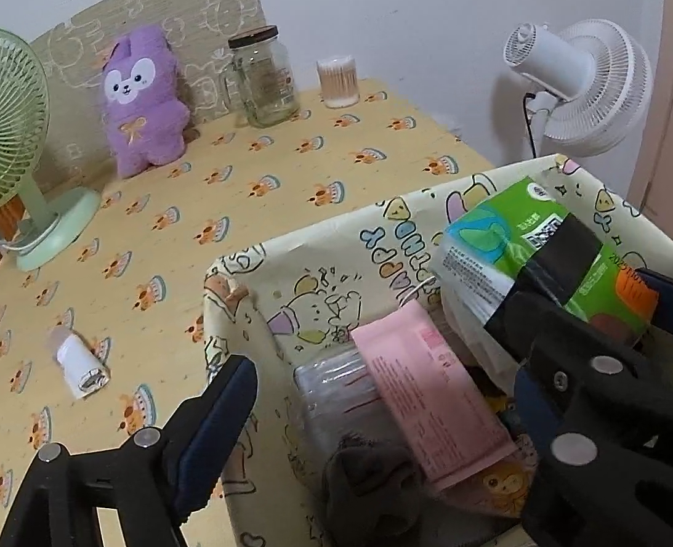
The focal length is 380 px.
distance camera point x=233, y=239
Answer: The depth is 342 mm.
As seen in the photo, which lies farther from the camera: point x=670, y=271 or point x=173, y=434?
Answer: Point x=670, y=271, by depth.
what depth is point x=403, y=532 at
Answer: Its depth is about 110 mm.
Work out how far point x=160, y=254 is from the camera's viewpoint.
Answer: I'd say 350 mm.
